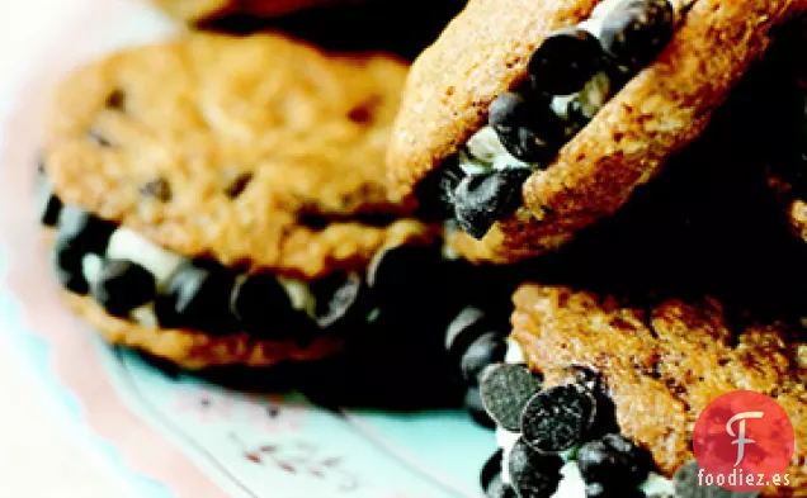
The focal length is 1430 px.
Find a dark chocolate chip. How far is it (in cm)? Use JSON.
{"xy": [198, 299], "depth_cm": 24.6}
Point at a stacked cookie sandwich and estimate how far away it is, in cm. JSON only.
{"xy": [225, 198], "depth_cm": 25.4}
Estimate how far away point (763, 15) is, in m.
0.19
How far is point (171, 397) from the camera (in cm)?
25.9
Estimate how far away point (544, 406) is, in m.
0.20
